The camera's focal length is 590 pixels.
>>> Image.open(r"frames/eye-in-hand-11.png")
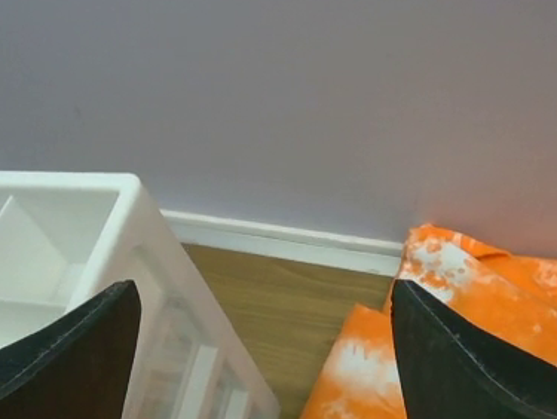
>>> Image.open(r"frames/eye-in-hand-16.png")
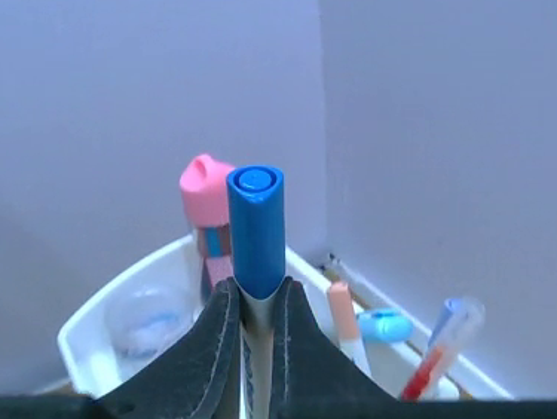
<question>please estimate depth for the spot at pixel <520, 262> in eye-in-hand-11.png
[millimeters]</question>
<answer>452 millimetres</answer>
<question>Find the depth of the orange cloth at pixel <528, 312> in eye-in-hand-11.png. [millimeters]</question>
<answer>397 millimetres</answer>
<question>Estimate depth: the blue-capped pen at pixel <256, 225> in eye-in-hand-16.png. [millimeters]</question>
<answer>126 millimetres</answer>
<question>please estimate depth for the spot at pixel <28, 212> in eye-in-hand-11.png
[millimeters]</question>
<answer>271 millimetres</answer>
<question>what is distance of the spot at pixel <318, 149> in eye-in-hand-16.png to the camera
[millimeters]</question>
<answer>801 millimetres</answer>
